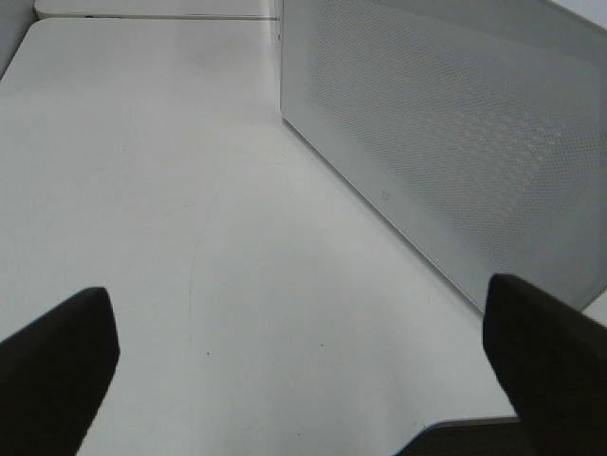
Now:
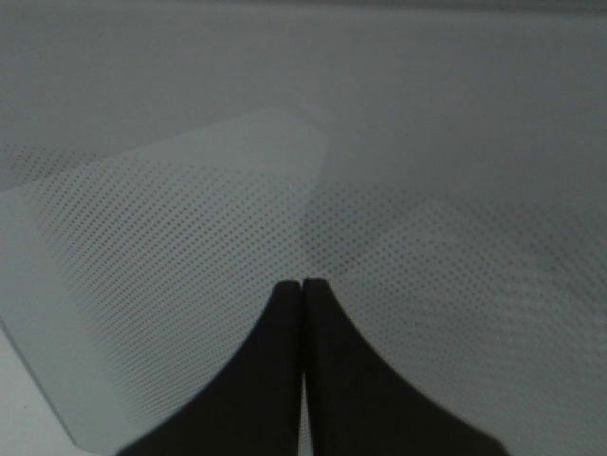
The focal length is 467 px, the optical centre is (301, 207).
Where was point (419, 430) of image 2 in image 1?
on the gripper
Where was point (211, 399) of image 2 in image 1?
on the gripper
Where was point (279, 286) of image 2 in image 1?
on the gripper
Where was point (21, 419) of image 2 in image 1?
[249, 101]
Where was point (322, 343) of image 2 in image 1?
on the gripper
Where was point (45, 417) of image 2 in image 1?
[261, 103]
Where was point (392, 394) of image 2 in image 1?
on the gripper
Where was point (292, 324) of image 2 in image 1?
on the gripper
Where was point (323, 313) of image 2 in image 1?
on the gripper
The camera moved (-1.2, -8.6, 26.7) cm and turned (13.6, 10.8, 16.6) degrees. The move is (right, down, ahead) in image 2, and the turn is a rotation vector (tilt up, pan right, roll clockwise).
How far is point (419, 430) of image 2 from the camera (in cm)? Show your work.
Match in image 1: it moves with the camera, so can't triangulate
Depth ≈ 6.0 cm
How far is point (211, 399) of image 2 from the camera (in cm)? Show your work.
Match in image 1: it moves with the camera, so can't triangulate
Depth ≈ 7.2 cm
